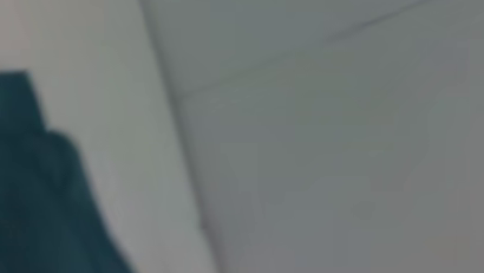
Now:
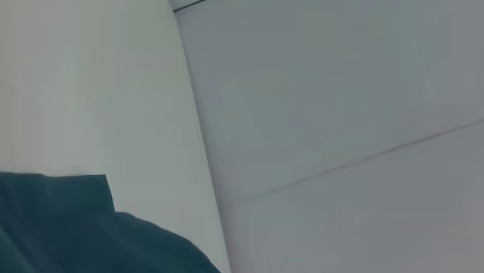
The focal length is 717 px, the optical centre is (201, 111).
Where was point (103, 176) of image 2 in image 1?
[24, 74]
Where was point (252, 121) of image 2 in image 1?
[198, 10]
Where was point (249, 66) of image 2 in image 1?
out of view
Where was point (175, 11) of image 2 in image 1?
out of view
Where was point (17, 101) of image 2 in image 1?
out of view
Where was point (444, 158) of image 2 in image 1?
[395, 36]
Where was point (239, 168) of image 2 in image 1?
[187, 60]
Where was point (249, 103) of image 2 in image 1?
out of view
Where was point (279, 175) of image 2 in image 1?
[229, 64]
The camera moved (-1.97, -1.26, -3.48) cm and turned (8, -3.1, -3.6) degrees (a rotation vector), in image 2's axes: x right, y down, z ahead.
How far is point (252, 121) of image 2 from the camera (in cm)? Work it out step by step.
Same point in image 1: (198, 10)
Lens distortion: small
Without the rotation = (198, 10) rotated by (-8, 3.1, 3.6) degrees = (240, 112)
Shift in x = 240 - 252 = -12 px
Pixels from centre = 240 - 201 = 39 px
Depth = (focal length * move right - pixels from centre * move ahead) / shift = (717 * (-1.97) - 39 * (-3.48)) / (-12) = (-1412.49 - (-135.72)) / (-12) = -1276.77 / (-12) = 106.4 cm
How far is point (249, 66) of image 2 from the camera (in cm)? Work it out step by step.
Same point in image 1: out of view, so can't triangulate
Estimated depth ~ 111.6 cm
